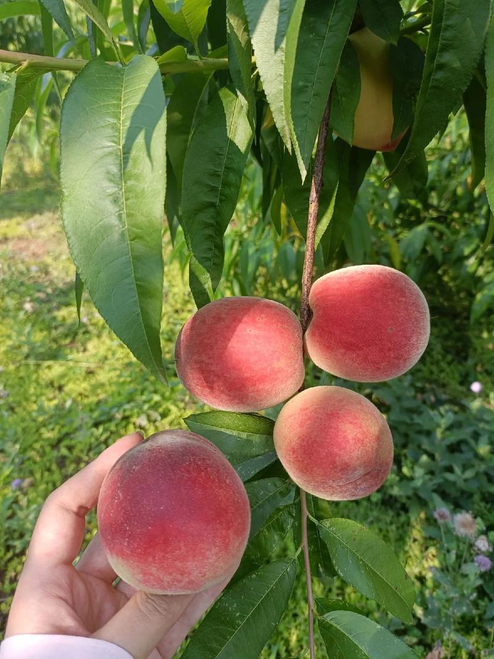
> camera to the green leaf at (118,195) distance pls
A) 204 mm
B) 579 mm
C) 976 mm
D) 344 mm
D
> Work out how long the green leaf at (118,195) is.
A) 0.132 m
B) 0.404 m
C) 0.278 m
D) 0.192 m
A
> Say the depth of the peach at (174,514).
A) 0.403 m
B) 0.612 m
A
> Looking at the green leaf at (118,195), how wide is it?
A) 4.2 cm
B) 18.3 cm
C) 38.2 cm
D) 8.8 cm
A
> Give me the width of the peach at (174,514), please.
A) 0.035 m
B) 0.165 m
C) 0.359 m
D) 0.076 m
D
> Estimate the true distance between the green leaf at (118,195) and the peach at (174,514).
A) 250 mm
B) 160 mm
B
